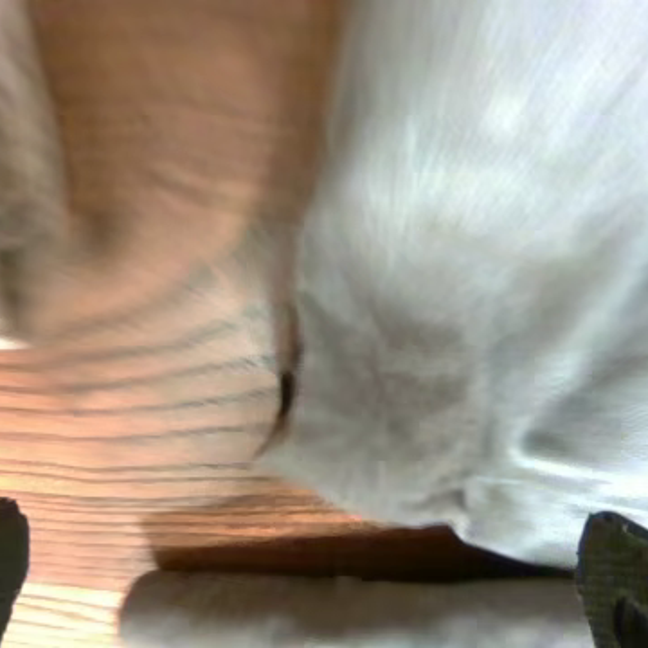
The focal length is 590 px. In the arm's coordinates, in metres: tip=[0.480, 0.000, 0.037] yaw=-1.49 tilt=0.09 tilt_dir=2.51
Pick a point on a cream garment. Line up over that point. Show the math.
Cream garment: pixel (589, 267)
Spot straight below the gripper: (312, 388)
Offset right in the image ≈ 0.052 m
Offset up in the image ≈ 0.032 m
Image right, in the arm's axes = (cos(yaw), sin(yaw)) = (cos(-1.49), sin(-1.49)) = (0.081, -0.997)
Image up, in the arm's axes = (-sin(yaw), cos(yaw)) = (0.997, 0.081)
Move = offset right · image right + offset up · image up = 0.052 · (0.081, -0.997) + 0.032 · (0.997, 0.081) = (0.036, -0.049) m
New position = tip + move = (0.480, 0.000) + (0.036, -0.049) = (0.516, -0.049) m
Length of the move = √(0.036² + (-0.049)²) = 0.061 m
Lined up before moving (within 0.02 m)? 0.061 ≥ 0.02, so no
